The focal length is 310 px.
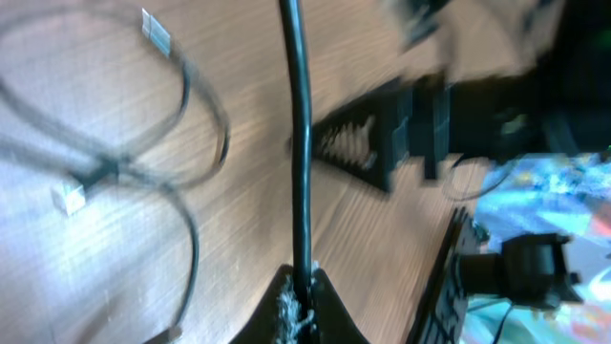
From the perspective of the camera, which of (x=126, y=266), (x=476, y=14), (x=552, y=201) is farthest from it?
(x=552, y=201)

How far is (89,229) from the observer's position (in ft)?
0.66

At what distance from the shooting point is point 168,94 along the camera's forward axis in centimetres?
25.7

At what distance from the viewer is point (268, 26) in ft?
1.17

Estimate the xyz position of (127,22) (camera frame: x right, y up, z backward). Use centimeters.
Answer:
(-14.5, 12.1, -24.8)

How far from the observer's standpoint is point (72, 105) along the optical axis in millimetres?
210

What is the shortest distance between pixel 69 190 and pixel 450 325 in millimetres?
463

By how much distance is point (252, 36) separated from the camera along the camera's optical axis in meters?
0.34

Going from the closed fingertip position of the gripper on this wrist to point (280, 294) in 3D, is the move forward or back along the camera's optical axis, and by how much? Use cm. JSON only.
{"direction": "back", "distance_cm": 2.3}

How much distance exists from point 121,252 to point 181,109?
12.2cm

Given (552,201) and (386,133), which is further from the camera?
(552,201)

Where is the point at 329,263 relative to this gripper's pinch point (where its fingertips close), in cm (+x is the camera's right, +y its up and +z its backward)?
(2.6, -6.4, -24.0)

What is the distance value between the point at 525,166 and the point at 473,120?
936mm

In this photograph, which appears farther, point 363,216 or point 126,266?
point 363,216

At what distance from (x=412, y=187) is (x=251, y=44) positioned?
31.8 centimetres

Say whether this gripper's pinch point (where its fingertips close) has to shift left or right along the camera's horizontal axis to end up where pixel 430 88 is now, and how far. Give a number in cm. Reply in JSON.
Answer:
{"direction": "right", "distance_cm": 8.0}

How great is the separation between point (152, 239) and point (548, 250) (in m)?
0.43

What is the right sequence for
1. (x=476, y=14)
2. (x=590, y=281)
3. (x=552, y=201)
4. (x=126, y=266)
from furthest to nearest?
(x=552, y=201) → (x=476, y=14) → (x=590, y=281) → (x=126, y=266)

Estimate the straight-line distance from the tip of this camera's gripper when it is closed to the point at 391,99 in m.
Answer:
0.13

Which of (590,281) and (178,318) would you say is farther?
(590,281)

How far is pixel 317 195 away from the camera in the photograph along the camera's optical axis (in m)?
0.34

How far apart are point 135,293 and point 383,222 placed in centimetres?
30.1

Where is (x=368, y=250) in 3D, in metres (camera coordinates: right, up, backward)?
(0.077, -0.096, -0.382)

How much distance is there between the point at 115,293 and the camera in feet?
0.66

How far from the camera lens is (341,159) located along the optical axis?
0.687 ft

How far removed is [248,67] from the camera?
322 mm

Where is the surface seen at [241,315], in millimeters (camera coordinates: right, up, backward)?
(-54, -118, -255)
